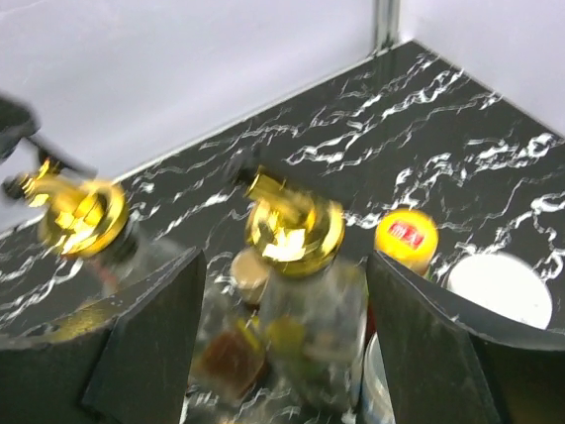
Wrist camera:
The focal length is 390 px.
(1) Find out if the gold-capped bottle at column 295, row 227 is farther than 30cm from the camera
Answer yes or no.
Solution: No.
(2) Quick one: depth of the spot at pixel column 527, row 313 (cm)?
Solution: Around 21.4cm.
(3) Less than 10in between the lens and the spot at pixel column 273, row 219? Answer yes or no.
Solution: Yes.
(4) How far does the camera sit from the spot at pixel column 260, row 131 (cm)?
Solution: Around 55.0cm.
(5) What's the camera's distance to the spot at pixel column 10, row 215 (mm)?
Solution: Around 566mm.
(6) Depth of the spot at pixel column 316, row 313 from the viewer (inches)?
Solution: Around 6.8in.
